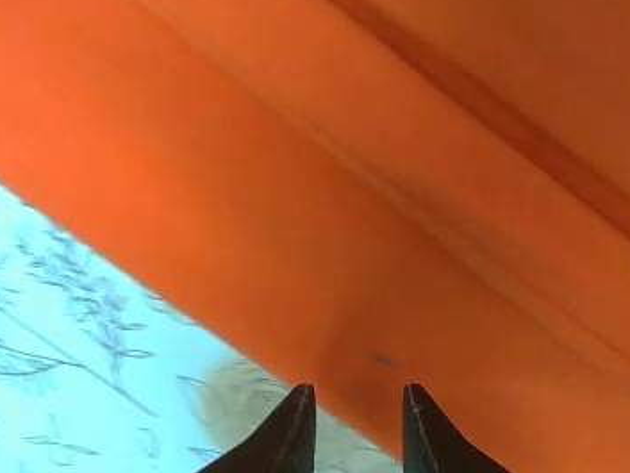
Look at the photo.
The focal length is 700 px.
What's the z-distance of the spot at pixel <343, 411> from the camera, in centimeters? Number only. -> 17.4
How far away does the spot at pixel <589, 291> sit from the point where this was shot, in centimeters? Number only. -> 14.7
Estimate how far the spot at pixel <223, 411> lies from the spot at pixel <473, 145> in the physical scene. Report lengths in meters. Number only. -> 0.097
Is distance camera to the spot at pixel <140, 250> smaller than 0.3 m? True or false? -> True.
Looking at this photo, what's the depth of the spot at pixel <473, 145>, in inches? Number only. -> 5.6
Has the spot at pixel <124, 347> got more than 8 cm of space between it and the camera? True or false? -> True.
